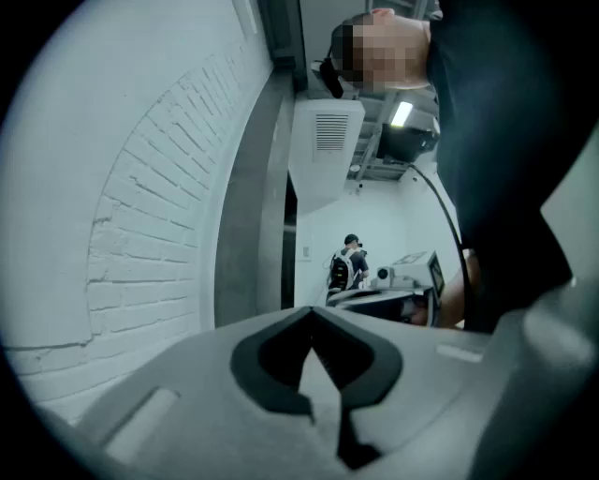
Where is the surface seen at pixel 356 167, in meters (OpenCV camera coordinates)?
(1.186, -1.585, 2.806)

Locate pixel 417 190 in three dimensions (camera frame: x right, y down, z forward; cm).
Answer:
(241.2, -101.4, 238.1)

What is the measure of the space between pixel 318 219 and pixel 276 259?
2.405m

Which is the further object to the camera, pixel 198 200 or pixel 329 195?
pixel 329 195

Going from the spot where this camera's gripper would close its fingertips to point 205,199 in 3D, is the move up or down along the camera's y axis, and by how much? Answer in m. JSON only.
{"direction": "up", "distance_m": 0.225}

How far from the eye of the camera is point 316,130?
156.3cm

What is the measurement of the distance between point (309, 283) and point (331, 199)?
194.3cm

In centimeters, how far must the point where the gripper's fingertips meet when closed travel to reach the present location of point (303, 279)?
286.2

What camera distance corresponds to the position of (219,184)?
592 millimetres

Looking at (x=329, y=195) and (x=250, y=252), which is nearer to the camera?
(x=250, y=252)

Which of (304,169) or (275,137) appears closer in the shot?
(275,137)

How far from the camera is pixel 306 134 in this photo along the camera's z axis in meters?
1.628

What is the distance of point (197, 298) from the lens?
1.506ft

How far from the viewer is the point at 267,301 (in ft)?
2.071

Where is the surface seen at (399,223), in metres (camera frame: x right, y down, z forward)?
(2.278, -0.370, 2.935)

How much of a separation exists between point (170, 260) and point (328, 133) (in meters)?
2.061

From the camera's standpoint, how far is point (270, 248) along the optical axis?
69.0cm

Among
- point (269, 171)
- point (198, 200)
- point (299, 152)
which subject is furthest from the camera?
point (299, 152)

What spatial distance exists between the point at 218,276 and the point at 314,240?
99.85 inches

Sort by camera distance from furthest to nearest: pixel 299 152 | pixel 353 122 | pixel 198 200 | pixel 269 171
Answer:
pixel 299 152 → pixel 353 122 → pixel 269 171 → pixel 198 200

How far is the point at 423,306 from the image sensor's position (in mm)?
141

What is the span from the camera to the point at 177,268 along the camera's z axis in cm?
38.8

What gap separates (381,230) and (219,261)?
127.42 inches

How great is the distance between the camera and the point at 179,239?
1.317ft

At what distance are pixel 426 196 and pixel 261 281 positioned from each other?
3.154 meters

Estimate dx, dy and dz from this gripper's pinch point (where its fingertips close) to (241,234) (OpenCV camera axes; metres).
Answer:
(-0.270, -0.073, 0.467)

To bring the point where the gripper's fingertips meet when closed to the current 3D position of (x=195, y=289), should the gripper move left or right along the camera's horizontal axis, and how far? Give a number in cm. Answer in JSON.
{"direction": "left", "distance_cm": 42.4}
